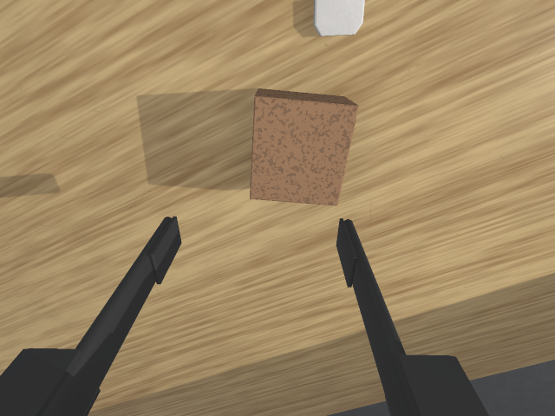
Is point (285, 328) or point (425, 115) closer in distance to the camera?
point (425, 115)

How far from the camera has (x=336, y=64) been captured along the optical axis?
7.66 inches

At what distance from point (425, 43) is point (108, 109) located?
0.730 ft

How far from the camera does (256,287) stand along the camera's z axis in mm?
289

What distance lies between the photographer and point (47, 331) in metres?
0.319

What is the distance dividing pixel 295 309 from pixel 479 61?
0.262 m

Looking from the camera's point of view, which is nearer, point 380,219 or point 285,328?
point 380,219

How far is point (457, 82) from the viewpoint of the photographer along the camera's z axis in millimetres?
200

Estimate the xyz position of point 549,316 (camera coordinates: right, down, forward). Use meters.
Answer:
(0.294, 0.118, 0.311)

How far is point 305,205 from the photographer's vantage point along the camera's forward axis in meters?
0.246

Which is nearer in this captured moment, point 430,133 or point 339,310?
point 430,133

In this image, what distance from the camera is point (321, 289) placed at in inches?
11.45

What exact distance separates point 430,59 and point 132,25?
0.196m

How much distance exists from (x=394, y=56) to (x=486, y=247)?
7.68 inches

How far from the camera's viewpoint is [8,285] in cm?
28.7

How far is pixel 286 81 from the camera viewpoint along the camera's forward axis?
200 mm

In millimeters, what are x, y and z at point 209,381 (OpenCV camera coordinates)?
(-86, 220, 365)
